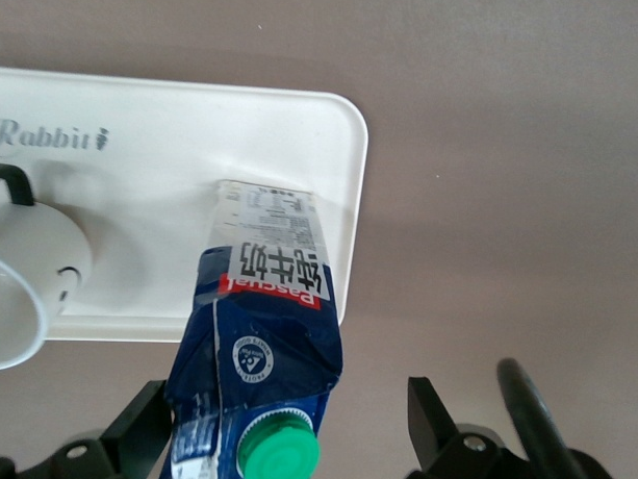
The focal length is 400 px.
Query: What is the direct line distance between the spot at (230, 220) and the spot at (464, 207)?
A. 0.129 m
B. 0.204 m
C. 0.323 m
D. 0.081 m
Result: B. 0.204 m
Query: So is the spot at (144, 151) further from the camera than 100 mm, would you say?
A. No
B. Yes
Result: B. Yes
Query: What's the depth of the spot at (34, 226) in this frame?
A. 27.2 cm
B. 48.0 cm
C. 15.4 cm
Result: A. 27.2 cm
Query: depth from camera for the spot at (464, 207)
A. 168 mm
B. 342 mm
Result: B. 342 mm
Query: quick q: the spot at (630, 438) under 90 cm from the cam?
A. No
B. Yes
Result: B. Yes
